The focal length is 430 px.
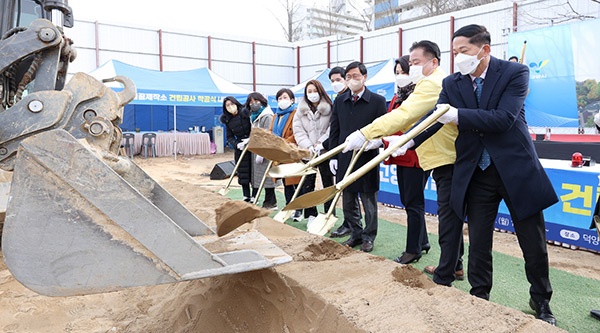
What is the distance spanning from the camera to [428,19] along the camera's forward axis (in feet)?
50.6

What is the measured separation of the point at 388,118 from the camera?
8.01ft

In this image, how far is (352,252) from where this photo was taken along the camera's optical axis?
8.30ft

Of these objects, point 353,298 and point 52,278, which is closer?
point 52,278

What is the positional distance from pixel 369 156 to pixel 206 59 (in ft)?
53.8

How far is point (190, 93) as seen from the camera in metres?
11.7

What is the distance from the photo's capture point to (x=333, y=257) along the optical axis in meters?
2.45

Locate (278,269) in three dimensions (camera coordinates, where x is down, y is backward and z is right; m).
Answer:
(0.54, -2.25, -0.11)

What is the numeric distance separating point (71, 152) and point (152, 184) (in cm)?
104

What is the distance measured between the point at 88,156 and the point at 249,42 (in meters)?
19.0

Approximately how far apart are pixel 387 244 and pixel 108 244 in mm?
3049

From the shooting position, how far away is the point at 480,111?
217cm

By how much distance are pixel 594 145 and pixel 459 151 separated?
10.3ft

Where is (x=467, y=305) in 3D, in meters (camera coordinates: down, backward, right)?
(0.57, -1.76, 0.68)

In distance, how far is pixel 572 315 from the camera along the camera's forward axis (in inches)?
99.8

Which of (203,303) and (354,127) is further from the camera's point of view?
(354,127)

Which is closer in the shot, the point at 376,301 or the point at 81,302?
the point at 376,301

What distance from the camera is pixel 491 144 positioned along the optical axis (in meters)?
2.24

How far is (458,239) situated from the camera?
2.54 meters

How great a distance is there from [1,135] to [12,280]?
1.52m

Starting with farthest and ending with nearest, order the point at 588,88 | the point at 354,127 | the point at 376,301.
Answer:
the point at 588,88
the point at 354,127
the point at 376,301

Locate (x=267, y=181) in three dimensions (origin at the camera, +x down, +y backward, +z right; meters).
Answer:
(0.19, -5.52, -0.42)

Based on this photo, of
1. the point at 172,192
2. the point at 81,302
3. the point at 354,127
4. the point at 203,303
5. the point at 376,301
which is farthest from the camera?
the point at 172,192
